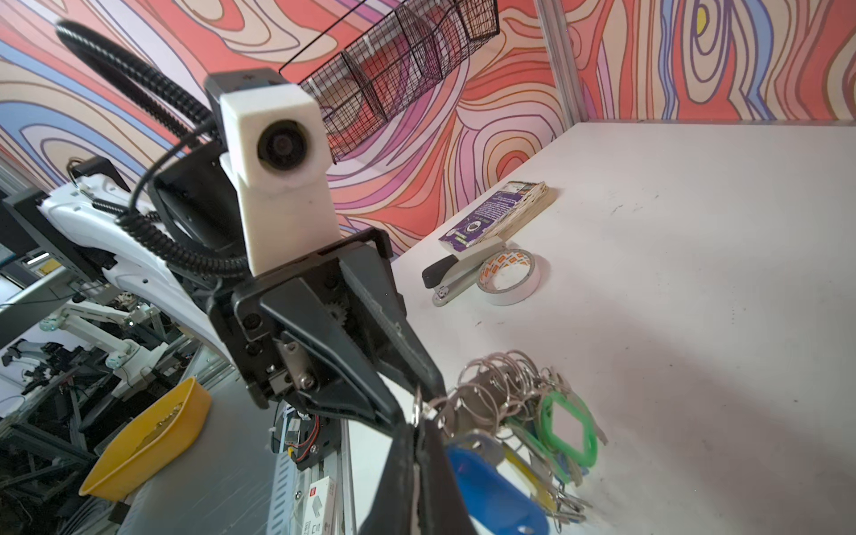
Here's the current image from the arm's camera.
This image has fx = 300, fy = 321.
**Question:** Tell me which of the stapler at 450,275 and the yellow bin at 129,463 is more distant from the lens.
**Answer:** The yellow bin

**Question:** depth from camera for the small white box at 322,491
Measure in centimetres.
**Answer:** 35.8 centimetres

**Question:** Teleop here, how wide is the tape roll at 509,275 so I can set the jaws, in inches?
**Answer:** 3.3 inches

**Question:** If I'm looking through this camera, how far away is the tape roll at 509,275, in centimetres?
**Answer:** 44.8 centimetres

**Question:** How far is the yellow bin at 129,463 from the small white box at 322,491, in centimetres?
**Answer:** 48.7 centimetres

